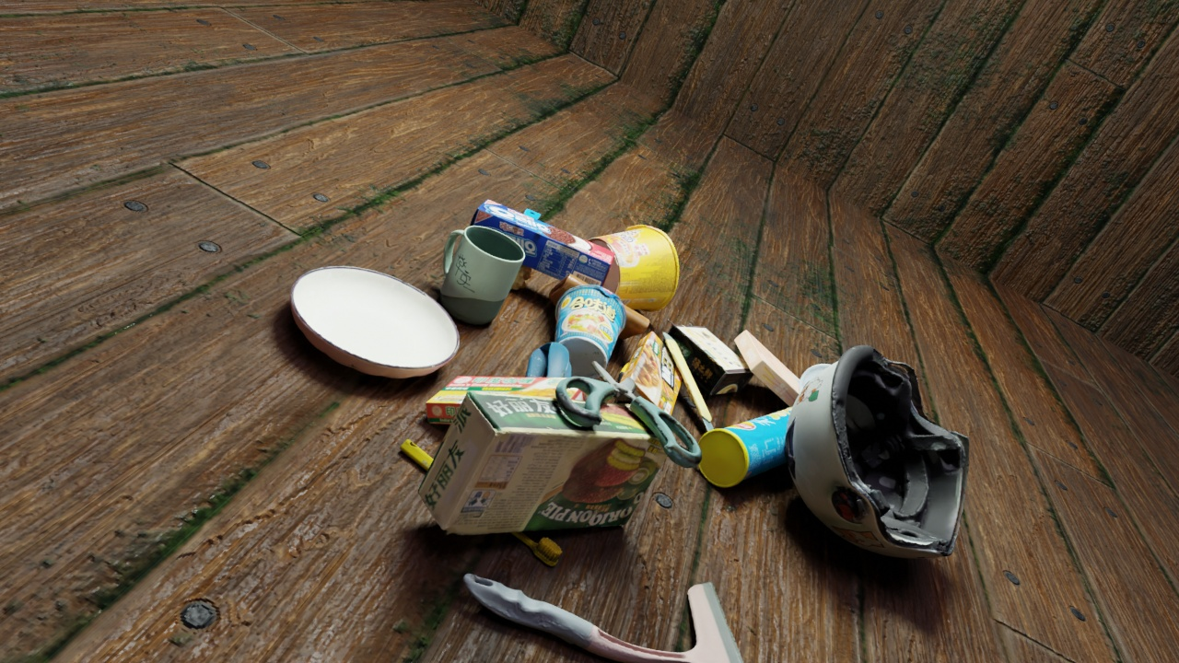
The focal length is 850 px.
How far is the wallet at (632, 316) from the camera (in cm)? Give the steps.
Endpoints: (556, 284), (647, 331)
True size: about 14.5 cm
Size in the image = sqrt((647 - 556)^2 + (331 - 284)^2) = 102 px
Depth = focal length * true size / size in the image = 850 * 14.5 / 102 = 120.8 cm
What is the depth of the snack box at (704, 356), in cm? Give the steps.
Endpoints: (694, 326), (733, 393)
True size: about 11.3 cm
Size in the image = sqrt((733 - 694)^2 + (393 - 326)^2) = 78 px
Depth = focal length * true size / size in the image = 850 * 11.3 / 78 = 123.1 cm
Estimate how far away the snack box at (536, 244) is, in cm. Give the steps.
Endpoints: (471, 224), (615, 284)
True size: about 22.4 cm
Size in the image = sqrt((615 - 471)^2 + (284 - 224)^2) = 156 px
Depth = focal length * true size / size in the image = 850 * 22.4 / 156 = 122.1 cm
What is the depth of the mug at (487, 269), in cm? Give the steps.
Endpoints: (480, 226), (480, 325)
True size: about 13.0 cm
Size in the image = 325 - 226 = 99 px
Depth = focal length * true size / size in the image = 850 * 13.0 / 99 = 111.6 cm
